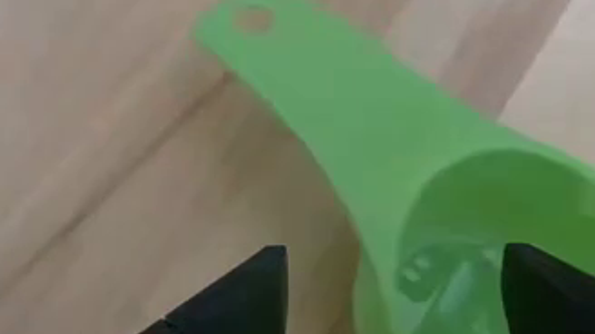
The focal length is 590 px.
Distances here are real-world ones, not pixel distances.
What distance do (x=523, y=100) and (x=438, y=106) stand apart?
7.2 cm

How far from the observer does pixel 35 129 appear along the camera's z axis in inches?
6.05

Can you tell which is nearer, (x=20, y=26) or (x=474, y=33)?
(x=20, y=26)

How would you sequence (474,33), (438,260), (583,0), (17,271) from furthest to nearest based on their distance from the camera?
(583,0) > (474,33) > (438,260) > (17,271)

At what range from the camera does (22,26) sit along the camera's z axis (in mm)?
164

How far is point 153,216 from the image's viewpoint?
0.152 metres

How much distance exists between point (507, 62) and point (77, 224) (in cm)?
14.7

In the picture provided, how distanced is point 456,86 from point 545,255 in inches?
4.10

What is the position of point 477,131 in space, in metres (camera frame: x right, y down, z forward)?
(0.043, -0.008, 0.136)

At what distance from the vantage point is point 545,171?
140 millimetres

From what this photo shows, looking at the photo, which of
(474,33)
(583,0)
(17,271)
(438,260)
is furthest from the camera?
(583,0)

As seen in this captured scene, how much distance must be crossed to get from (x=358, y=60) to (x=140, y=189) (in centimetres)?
6.5

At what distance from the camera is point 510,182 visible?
0.145 meters

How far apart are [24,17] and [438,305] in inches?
5.42

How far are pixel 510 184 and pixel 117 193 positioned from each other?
100 mm

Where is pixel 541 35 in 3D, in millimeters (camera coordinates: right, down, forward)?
(90, -49, 211)

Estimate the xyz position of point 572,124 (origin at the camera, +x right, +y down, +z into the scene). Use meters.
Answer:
(0.095, -0.015, 0.197)

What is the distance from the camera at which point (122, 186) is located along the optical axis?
0.153 meters

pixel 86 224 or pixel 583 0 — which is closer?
pixel 86 224

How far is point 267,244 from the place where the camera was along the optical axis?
0.156 meters

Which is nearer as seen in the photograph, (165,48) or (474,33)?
(165,48)

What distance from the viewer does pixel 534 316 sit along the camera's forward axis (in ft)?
0.292

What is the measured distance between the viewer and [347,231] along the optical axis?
6.41 inches
